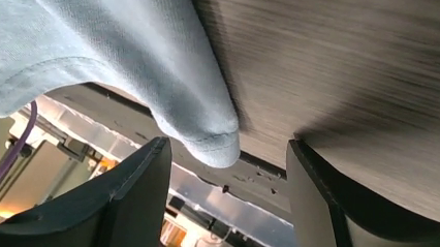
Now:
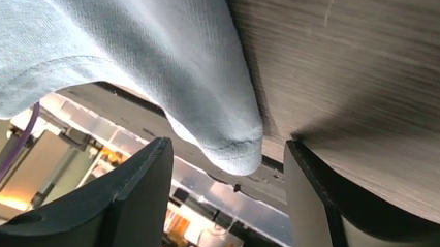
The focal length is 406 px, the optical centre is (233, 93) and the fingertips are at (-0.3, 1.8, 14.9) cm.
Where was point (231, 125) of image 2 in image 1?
[207, 118]
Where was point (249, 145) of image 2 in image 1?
[226, 137]
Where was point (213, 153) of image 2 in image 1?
[192, 145]
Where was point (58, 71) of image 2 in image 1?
[51, 72]
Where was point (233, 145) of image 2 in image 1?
[211, 137]
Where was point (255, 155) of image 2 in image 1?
[232, 147]
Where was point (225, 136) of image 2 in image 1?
[203, 129]
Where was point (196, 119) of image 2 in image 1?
[175, 112]
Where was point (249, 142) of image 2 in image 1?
[225, 134]
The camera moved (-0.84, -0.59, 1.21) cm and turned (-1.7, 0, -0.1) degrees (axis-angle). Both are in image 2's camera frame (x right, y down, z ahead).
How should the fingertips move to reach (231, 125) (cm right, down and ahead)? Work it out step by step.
In image 1: (207, 118)
Lens distortion: small
Corrected for the turn = (207, 118) rotated by (1.7, 0, 0.1) degrees = (207, 106)
Parallax in x = 207 − 231 = -24 px
Pixels from centre = 207 − 233 = -26 px
Depth = (focal length × move right − pixels from centre × move ahead) / parallax = (406 × (-0.84) − (-26) × 1.21) / (-24) = (-341.04 − (-31.46)) / (-24) = -309.58 / (-24) = 12.9 cm
Right of the camera = (x − centre x) × depth / focal length = (231 − 233) × 12.9 / 406 = -0.1 cm
Down from the camera = (y − centre y) × depth / focal length = (125 − 93) × 12.9 / 406 = 1.0 cm
Offset = (right, down, depth) − fingertips = (-0.1, 1.0, 12.9) − (-0.3, 1.8, 14.9) = (0.2, -0.8, -2.0) cm
Between the fingers? no
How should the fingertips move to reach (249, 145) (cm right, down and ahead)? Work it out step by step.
In image 1: (226, 137)
Lens distortion: small
Corrected for the turn = (226, 137) rotated by (1.7, 0, 0.1) degrees = (226, 125)
Parallax in x = 226 − 249 = -23 px
Pixels from centre = 226 − 233 = -7 px
Depth = (focal length × move right − pixels from centre × move ahead) / parallax = (406 × (-0.84) − (-7) × 1.21) / (-23) = (-341.04 − (-8.47)) / (-23) = -332.57 / (-23) = 14.5 cm
Right of the camera = (x − centre x) × depth / focal length = (249 − 233) × 14.5 / 406 = 0.6 cm
Down from the camera = (y − centre y) × depth / focal length = (145 − 93) × 14.5 / 406 = 1.9 cm
Offset = (right, down, depth) − fingertips = (0.6, 1.9, 14.5) − (-0.3, 1.8, 14.9) = (0.9, 0.1, -0.4) cm
Between the fingers? yes
